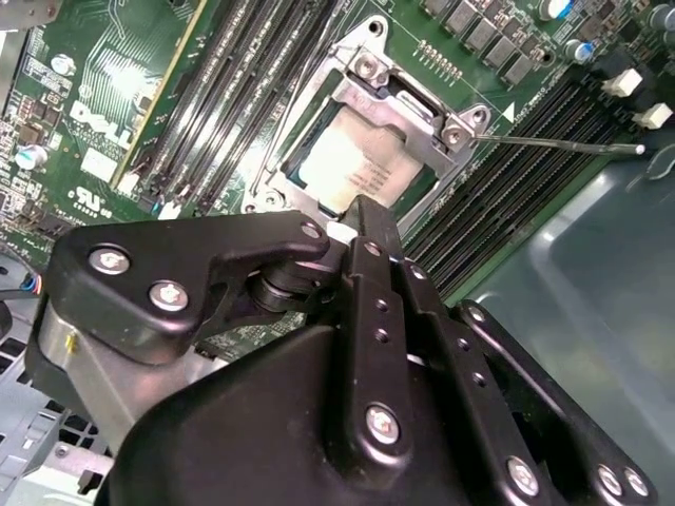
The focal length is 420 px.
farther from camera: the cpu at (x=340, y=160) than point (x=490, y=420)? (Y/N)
Y
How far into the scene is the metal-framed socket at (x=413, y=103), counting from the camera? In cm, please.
Approximately 16.8 cm
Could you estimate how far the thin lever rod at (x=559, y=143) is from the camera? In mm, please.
Approximately 179 mm
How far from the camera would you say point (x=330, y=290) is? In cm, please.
Approximately 11.9 cm
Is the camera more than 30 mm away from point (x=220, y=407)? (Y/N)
Y
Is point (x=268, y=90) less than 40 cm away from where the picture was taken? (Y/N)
Y
